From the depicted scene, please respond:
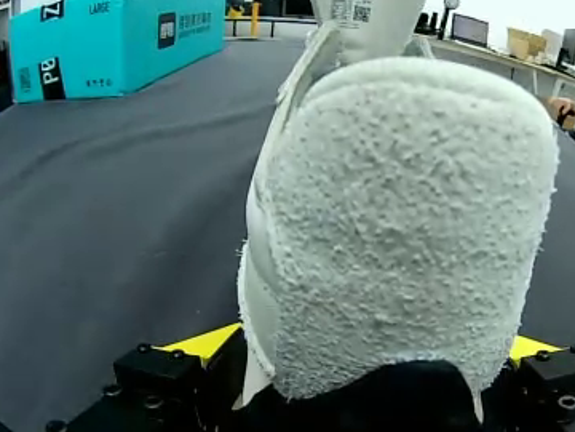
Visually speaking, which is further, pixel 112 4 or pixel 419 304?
pixel 112 4

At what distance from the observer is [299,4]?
2271mm

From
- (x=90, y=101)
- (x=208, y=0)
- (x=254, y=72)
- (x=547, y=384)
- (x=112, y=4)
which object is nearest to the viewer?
(x=547, y=384)

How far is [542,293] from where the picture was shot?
5.81 inches

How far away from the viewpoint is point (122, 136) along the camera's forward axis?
301 mm

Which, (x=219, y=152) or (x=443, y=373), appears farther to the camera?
(x=219, y=152)

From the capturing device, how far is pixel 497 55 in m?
2.122

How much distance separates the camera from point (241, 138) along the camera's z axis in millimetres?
298

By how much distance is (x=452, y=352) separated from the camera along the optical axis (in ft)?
0.201

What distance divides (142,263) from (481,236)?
0.542 feet

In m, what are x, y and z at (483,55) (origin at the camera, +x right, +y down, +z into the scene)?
(1.527, -1.322, 2.170)

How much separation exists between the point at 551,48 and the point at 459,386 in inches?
141.70

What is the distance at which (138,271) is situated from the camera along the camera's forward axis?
0.542ft

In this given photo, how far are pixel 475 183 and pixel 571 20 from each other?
12.795ft

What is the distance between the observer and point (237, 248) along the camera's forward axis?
0.598 feet

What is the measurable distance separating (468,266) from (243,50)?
0.784 m

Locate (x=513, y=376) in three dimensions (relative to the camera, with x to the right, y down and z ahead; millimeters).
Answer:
(58, 45, 69)

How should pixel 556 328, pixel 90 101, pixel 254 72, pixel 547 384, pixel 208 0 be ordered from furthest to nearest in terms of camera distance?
pixel 208 0 > pixel 254 72 > pixel 90 101 > pixel 556 328 > pixel 547 384

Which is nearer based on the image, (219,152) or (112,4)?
(219,152)

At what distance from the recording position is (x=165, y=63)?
0.494 m

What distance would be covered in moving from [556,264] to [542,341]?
0.237ft

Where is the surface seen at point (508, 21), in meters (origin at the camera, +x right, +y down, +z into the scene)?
(1.973, -1.854, 2.268)
